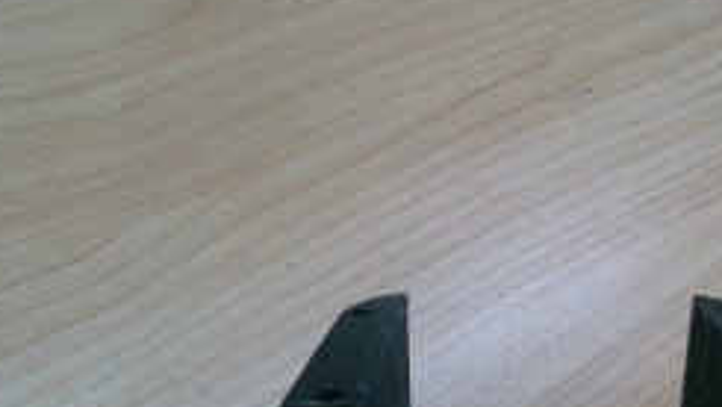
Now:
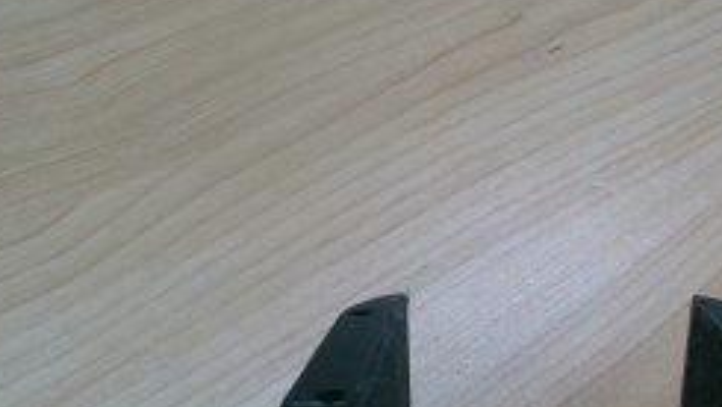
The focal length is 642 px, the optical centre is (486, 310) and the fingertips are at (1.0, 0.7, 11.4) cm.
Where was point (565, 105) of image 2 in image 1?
[595, 146]
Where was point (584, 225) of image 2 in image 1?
[614, 266]
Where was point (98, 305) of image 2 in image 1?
[141, 331]
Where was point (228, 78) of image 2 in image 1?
[269, 110]
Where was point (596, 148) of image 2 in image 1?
[626, 190]
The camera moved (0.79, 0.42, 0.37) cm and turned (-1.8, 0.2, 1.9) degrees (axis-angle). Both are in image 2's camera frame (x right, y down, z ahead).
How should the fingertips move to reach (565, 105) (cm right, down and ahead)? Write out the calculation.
Same point in image 1: (595, 146)
Lens distortion: small
Without the rotation = (595, 146) rotated by (1.8, -0.2, -1.9) degrees = (588, 121)
Shift in x = 588 - 565 = 23 px
Pixels from centre = 588 - 486 = 102 px
Depth = (focal length × move right - pixels from centre × move ahead) / shift = (642 × 0.79 - 102 × 0.37) / 23 = (507.18 - 37.74) / 23 = 469.44 / 23 = 20.4 cm
Right of the camera = (x - centre x) × depth / focal length = (565 - 486) × 20.4 / 642 = 2.5 cm
Down from the camera = (y - centre y) × depth / focal length = (105 - 310) × 20.4 / 642 = -6.5 cm
From the fingertips = (right, down, depth) - fingertips = (2.5, -6.5, 20.4) - (1.0, 0.7, 11.4) = (1.5, -7.2, 9.0) cm
Between the fingers? no
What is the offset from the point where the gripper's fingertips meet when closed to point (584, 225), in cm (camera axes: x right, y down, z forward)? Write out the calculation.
Same point in image 1: (614, 266)
Lens distortion: small
Without the rotation = (614, 266) rotated by (1.8, -0.2, -1.9) degrees = (610, 242)
Shift in x = 610 - 584 = 26 px
Pixels from centre = 610 - 486 = 124 px
Depth = (focal length × move right - pixels from centre × move ahead) / shift = (642 × 0.79 - 124 × 0.37) / 26 = (507.18 - 45.88) / 26 = 461.3 / 26 = 17.7 cm
Right of the camera = (x - centre x) × depth / focal length = (584 - 486) × 17.7 / 642 = 2.7 cm
Down from the camera = (y - centre y) × depth / focal length = (225 - 310) × 17.7 / 642 = -2.3 cm
From the fingertips = (right, down, depth) - fingertips = (2.7, -2.3, 17.7) - (1.0, 0.7, 11.4) = (1.7, -3.0, 6.3) cm
Between the fingers? no
